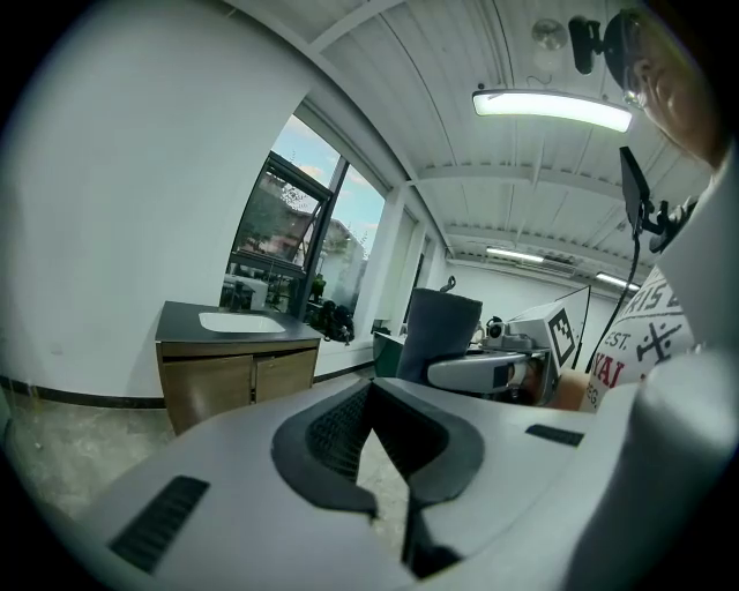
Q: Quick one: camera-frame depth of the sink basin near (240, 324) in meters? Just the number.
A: 0.81
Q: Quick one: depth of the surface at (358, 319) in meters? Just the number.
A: 2.32
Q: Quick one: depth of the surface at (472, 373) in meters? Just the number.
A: 0.13
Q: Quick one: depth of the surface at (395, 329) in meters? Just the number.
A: 3.13
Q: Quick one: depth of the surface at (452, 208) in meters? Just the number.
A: 2.88
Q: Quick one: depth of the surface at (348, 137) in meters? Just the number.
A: 1.50
